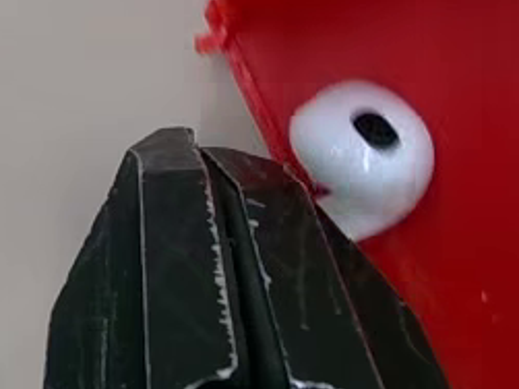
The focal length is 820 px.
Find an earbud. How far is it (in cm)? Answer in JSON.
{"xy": [360, 152], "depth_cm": 9.6}
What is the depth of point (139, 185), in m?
0.07
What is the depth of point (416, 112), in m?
0.10
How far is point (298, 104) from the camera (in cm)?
10.4
